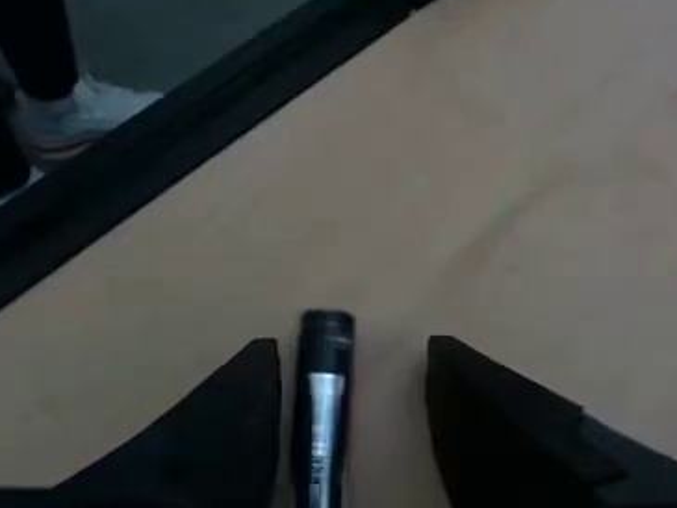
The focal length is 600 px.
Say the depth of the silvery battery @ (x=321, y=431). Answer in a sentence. The silvery battery @ (x=321, y=431) sits about 9 cm away.
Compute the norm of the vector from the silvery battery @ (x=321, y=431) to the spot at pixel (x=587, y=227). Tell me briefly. ~6 cm
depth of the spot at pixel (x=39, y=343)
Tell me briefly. 9 cm, roughly.
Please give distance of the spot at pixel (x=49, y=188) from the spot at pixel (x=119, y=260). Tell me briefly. roughly 2 cm
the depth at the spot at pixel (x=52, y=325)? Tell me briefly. Approximately 10 cm.
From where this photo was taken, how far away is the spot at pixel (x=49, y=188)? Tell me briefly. Looks like 11 cm.
